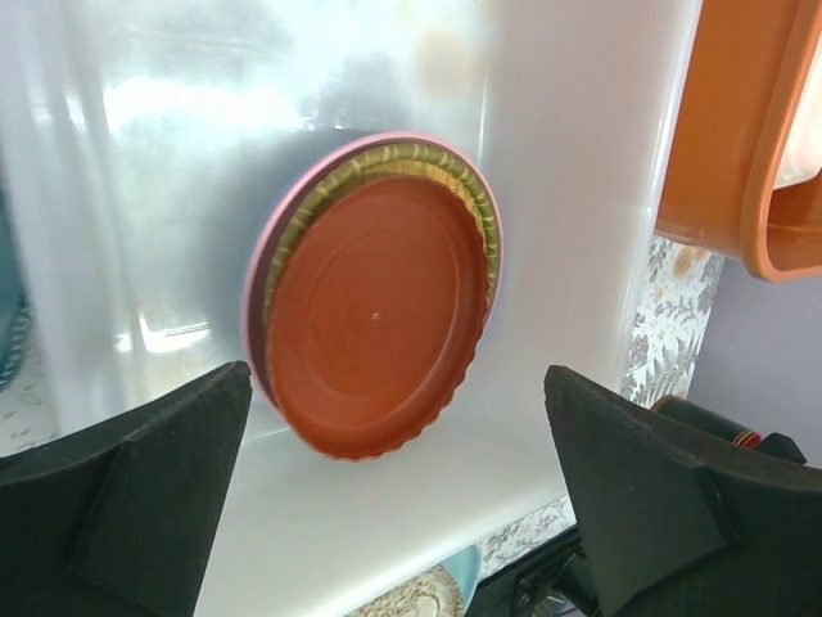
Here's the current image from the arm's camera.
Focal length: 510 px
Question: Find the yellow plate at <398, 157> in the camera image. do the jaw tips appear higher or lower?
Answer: Lower.

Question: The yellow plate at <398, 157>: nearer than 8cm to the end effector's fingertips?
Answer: No.

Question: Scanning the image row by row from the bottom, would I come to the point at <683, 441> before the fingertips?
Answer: Yes.

